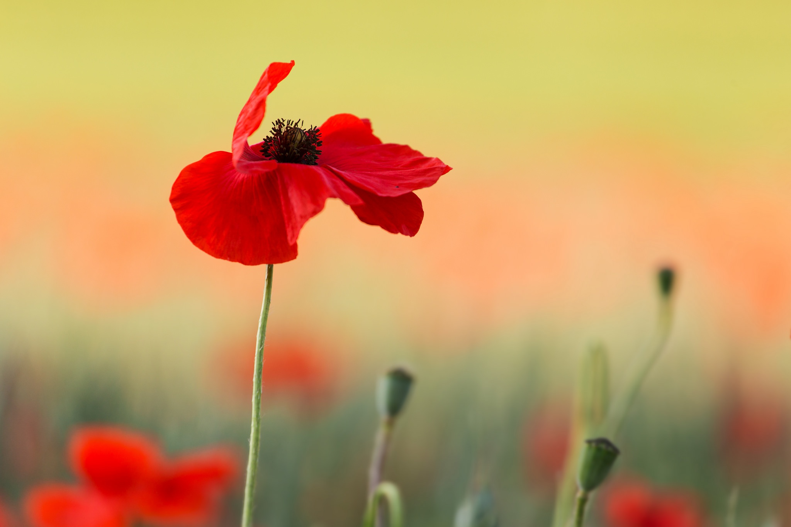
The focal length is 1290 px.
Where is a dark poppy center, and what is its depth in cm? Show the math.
Pixel: (292, 143)
Opposite edges: (263, 141), (320, 144)
Span in pixels = √((320 − 263)² + (144 − 141)²) = 57 px
Actual span ≈ 1.5 cm
Distance from the camera = focal length × actual span ÷ span in pixels = 1290 × 1.5 ÷ 57 = 33.9 cm
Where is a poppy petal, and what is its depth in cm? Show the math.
Pixel: (249, 207)
Opposite edges: (175, 210), (349, 193)
Span in pixels = √((349 − 175)² + (210 − 193)²) = 175 px
Actual span ≈ 4.4 cm
Distance from the camera = focal length × actual span ÷ span in pixels = 1290 × 4.4 ÷ 175 = 32.4 cm
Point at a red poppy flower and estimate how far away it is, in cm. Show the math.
Pixel: (296, 182)
Opposite edges: (170, 200), (443, 163)
Span in pixels = √((443 − 170)² + (200 − 163)²) = 275 px
Actual span ≈ 7.0 cm
Distance from the camera = focal length × actual span ÷ span in pixels = 1290 × 7.0 ÷ 275 = 32.8 cm
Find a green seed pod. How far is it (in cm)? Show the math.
Pixel: (596, 463)
Opposite edges: (583, 490), (606, 439)
Span in pixels = √((606 − 583)² + (490 − 439)²) = 56 px
Actual span ≈ 1.4 cm
Distance from the camera = focal length × actual span ÷ span in pixels = 1290 × 1.4 ÷ 56 = 32.2 cm
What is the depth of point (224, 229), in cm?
31.9
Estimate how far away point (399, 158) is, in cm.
35.2
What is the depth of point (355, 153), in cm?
35.9
